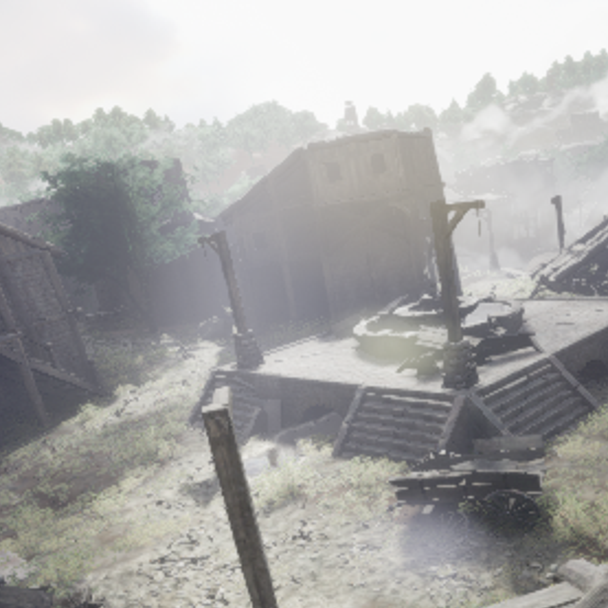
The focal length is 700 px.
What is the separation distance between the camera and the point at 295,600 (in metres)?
12.3

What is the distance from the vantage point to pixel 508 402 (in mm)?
17685

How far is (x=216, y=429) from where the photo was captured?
7816mm

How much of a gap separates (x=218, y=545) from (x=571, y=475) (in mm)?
8169

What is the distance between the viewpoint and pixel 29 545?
57.6ft

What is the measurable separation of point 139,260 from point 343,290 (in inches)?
510

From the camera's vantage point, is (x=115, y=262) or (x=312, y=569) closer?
(x=312, y=569)

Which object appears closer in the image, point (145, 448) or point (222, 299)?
point (145, 448)

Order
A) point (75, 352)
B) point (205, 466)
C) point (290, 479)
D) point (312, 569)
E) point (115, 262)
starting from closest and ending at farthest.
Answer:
point (312, 569) < point (290, 479) < point (205, 466) < point (75, 352) < point (115, 262)

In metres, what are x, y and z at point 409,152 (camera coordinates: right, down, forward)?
(6.03, -8.03, 40.46)

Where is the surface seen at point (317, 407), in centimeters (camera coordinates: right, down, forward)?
(49, 349, 2315)

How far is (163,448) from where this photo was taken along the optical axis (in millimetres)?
22564

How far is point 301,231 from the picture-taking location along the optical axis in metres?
48.1

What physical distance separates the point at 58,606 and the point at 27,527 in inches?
268

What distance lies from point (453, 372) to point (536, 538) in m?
6.50

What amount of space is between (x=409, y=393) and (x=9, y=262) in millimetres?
20890

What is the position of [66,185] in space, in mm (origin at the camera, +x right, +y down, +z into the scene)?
(-13280, -6284, 44927)

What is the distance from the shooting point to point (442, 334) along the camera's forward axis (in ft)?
71.2

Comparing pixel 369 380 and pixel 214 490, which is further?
pixel 369 380

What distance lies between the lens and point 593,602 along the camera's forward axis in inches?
142

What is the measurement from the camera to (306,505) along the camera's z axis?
54.0ft

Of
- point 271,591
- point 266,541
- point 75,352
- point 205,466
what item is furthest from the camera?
point 75,352

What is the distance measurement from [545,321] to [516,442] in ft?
35.4
